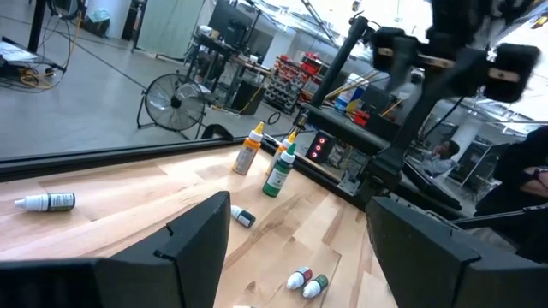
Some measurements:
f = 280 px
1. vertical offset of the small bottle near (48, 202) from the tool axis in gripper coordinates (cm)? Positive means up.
-9.3
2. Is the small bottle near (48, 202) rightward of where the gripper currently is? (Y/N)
N
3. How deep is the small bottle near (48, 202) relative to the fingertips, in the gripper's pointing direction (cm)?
16.6
